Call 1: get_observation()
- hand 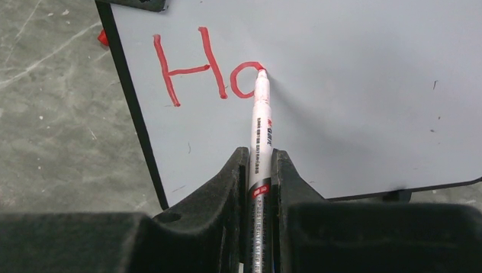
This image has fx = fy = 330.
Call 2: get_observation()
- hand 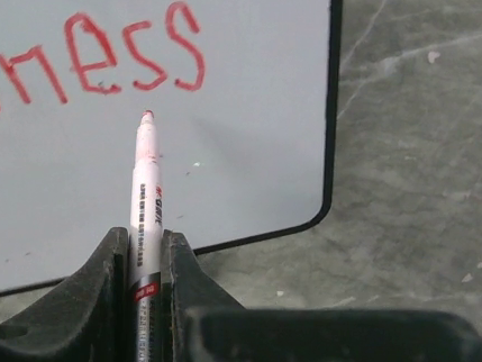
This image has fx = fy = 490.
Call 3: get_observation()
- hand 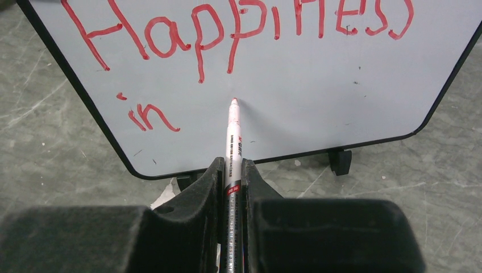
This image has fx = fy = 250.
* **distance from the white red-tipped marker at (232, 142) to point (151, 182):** 16 centimeters
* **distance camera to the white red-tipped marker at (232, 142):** 15 centimeters
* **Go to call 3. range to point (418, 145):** 28 centimeters
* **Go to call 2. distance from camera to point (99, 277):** 10 centimeters
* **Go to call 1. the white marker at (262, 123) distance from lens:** 15 centimeters
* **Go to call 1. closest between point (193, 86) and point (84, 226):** Point (84, 226)
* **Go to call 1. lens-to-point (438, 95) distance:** 21 centimeters
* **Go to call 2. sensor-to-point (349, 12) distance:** 38 centimeters
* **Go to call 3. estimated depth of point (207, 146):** 23 centimeters
